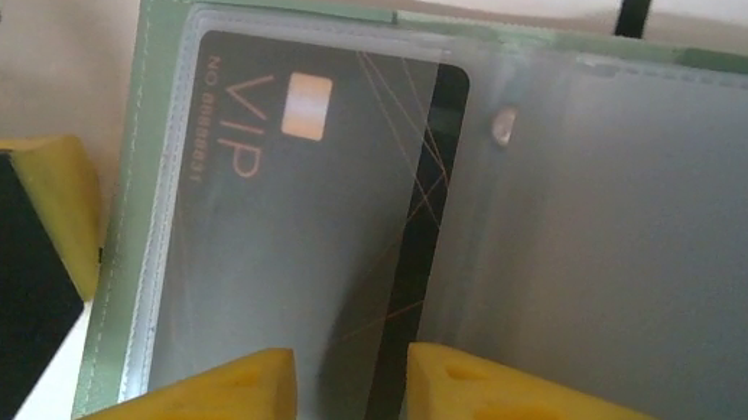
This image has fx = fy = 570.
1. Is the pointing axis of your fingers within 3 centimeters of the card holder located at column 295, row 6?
Nope.
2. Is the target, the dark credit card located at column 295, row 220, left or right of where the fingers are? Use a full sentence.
Relative to the gripper, the dark credit card located at column 295, row 220 is on the left.
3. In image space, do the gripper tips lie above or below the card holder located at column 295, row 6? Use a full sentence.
In the shot, the gripper tips are below the card holder located at column 295, row 6.
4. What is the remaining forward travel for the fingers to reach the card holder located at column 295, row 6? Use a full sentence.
Ignoring sideways offset, the card holder located at column 295, row 6 is ahead of the fingertips along the tool axis by 4.3 centimeters.
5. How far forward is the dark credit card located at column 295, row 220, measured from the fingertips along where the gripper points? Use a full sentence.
To be level with the dark credit card located at column 295, row 220, the gripper must still advance 2.4 centimeters.
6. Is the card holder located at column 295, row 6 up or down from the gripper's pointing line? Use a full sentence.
To aim directly at the card holder located at column 295, row 6, the end effector must shift, in its own frame, up.
